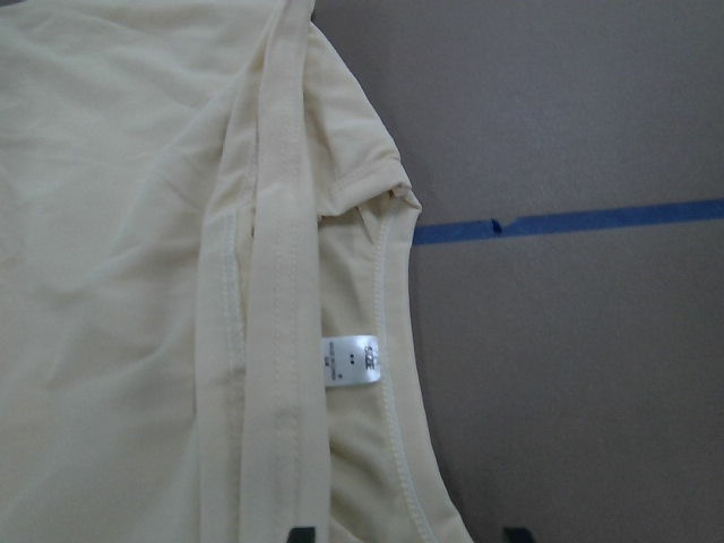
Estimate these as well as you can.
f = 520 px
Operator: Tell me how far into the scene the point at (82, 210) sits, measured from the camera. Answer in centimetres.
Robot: 26.1
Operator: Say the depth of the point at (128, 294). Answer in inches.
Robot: 9.1
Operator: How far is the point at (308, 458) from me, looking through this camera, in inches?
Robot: 7.5
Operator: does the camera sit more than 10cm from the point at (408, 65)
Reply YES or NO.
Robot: YES
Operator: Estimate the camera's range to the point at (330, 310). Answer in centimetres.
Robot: 22.6
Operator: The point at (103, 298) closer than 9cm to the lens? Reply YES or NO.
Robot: NO
